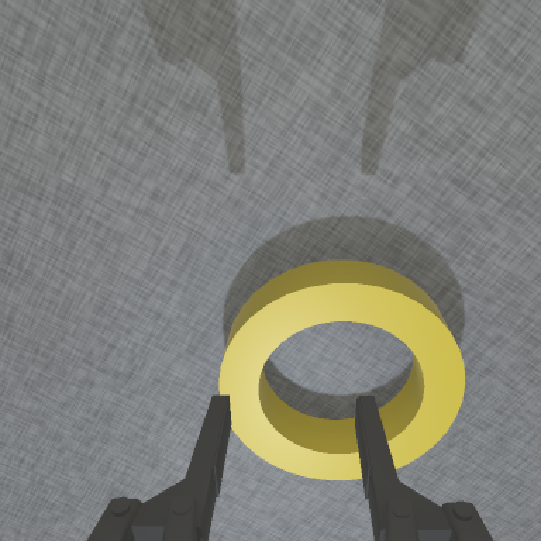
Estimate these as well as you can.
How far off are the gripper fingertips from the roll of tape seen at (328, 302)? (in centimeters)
Roughly 5.5 centimeters.
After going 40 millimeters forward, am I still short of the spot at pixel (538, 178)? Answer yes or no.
yes
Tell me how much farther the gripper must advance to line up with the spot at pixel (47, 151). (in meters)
0.077 meters more.
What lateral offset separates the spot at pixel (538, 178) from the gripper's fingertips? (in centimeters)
Just about 10.2 centimeters to the right.
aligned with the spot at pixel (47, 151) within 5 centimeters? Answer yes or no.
no
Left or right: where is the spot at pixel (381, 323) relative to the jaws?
The answer is right.
